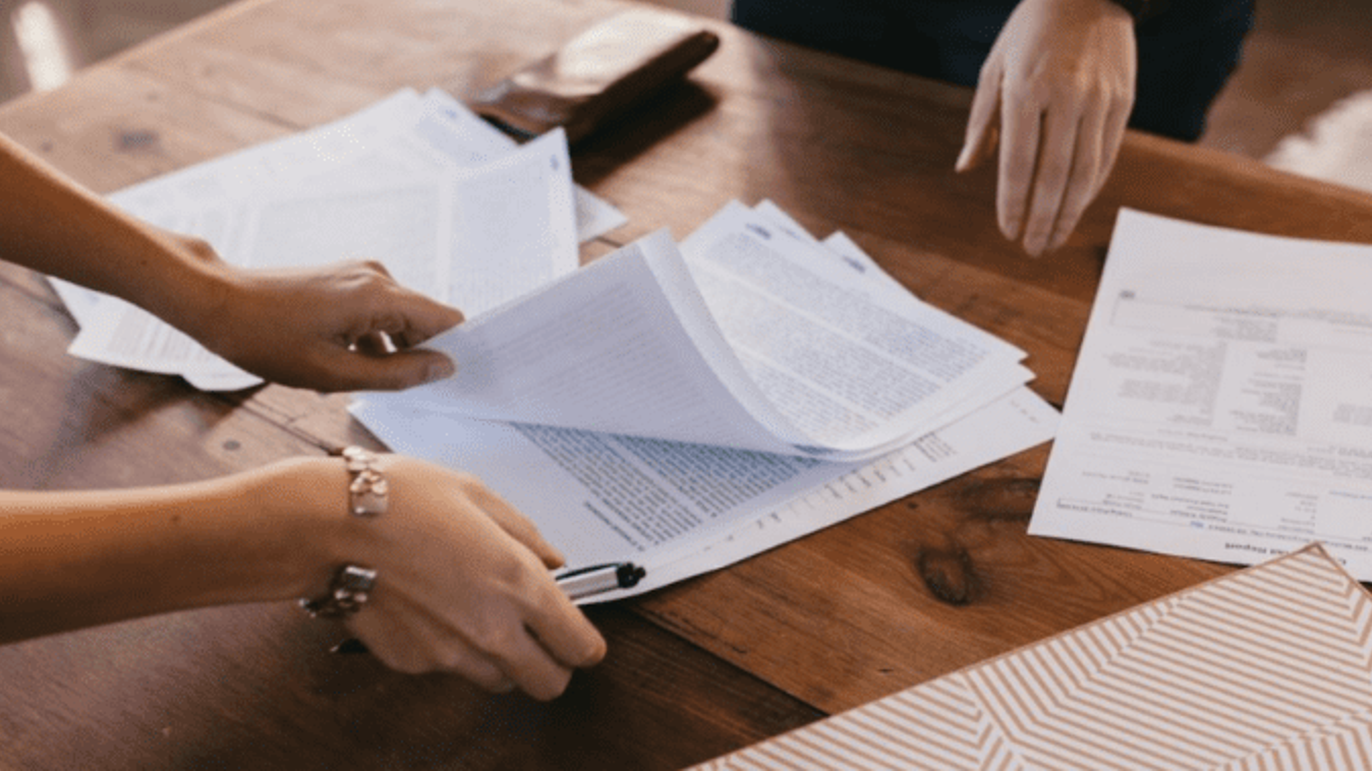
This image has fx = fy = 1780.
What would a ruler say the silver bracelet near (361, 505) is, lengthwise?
around 2.4 in
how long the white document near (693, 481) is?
Maybe 11.3 in.
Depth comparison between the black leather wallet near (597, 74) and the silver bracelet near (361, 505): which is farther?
My answer is the black leather wallet.
